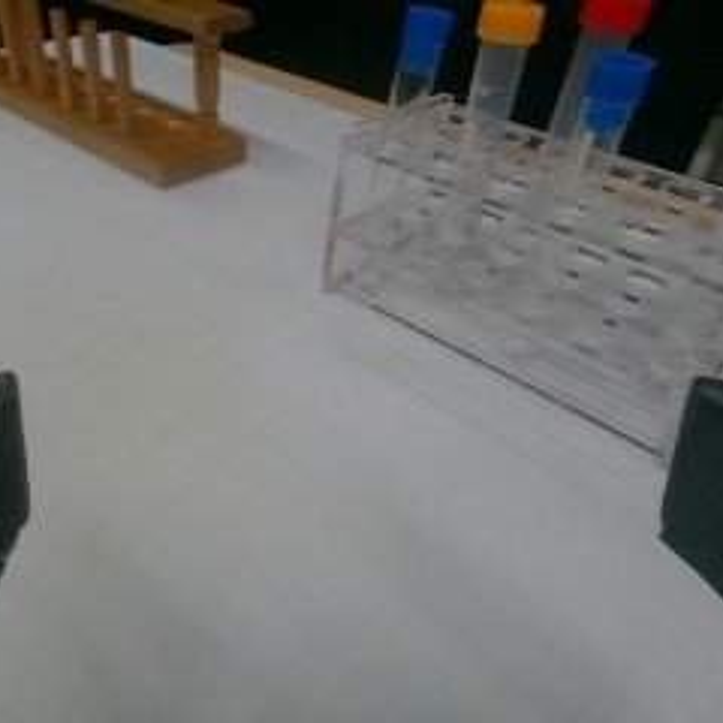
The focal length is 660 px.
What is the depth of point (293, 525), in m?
0.194
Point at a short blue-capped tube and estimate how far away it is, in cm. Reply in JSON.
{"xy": [622, 70], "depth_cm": 18.4}
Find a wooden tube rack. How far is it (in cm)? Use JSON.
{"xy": [167, 143], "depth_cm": 38.3}
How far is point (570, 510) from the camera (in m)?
0.207
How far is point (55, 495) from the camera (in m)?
0.196
